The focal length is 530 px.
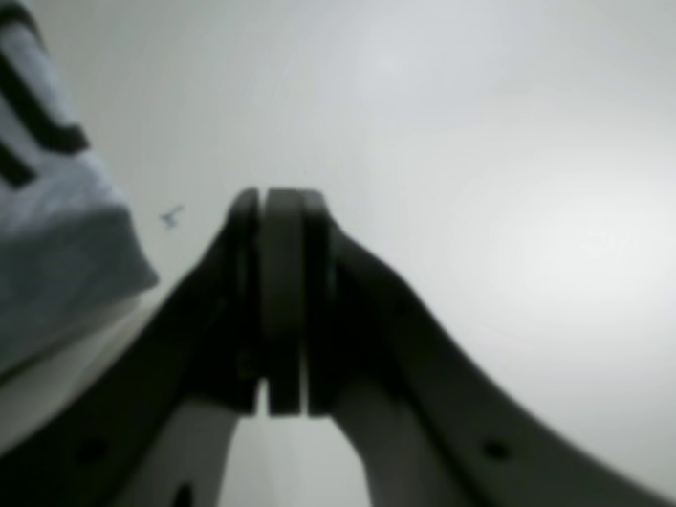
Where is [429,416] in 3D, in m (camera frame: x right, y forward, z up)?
(0.010, 0.061, -0.019)

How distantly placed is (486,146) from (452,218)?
2.8cm

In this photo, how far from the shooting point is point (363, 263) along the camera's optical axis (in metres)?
0.092

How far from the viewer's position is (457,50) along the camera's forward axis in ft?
0.591

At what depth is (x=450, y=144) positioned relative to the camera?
0.176 m

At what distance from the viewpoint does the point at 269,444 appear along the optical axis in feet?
0.488

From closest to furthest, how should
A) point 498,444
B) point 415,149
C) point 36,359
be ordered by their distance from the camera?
point 498,444
point 36,359
point 415,149

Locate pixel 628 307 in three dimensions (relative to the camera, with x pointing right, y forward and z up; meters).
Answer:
(0.100, 0.190, -0.019)

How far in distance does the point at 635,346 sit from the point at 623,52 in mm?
105

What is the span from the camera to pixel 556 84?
190 mm

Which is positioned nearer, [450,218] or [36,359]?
[36,359]

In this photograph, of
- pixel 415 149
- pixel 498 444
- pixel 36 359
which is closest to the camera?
pixel 498 444

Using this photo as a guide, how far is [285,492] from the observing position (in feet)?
0.489

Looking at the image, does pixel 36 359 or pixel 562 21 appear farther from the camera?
pixel 562 21

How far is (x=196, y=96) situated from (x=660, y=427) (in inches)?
7.53

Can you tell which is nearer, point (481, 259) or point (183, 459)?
point (183, 459)

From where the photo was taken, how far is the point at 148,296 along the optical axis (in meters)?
0.142

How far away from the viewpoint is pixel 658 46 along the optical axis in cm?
20.3

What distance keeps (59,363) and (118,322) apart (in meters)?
0.018

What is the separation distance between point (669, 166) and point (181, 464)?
0.662 feet

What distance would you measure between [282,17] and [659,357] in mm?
172

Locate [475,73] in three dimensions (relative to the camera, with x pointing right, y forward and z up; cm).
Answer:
(4.5, 18.1, 6.0)

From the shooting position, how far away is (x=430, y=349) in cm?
7.2
